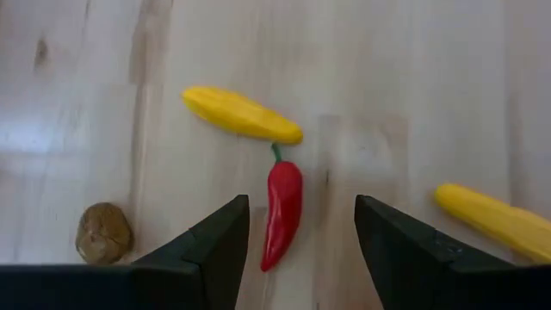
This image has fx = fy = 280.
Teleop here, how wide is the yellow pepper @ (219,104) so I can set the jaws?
2 centimeters
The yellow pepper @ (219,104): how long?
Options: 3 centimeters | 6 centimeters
6 centimeters
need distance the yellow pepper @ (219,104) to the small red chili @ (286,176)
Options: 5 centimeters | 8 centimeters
5 centimeters
